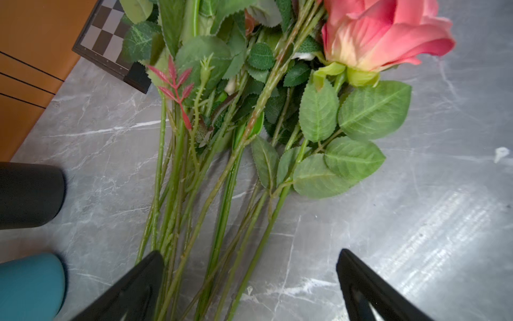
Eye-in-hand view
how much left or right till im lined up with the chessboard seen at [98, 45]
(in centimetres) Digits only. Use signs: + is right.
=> -24.2
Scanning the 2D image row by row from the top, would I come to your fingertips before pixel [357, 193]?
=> no
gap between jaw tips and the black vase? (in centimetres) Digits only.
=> 37.1
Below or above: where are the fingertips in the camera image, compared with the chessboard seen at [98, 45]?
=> below
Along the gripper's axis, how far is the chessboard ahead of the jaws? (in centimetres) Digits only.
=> 26.8
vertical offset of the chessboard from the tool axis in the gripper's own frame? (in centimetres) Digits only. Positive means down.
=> -10.9
